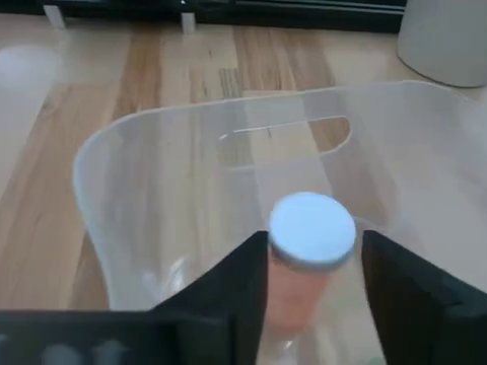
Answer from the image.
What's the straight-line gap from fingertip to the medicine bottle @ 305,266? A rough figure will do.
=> 13 millimeters.
